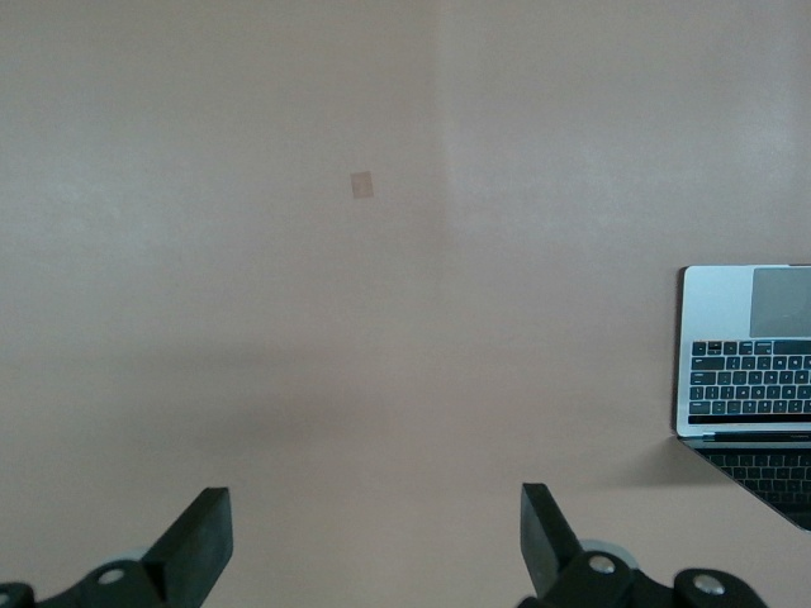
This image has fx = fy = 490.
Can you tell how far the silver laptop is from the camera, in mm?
597 mm
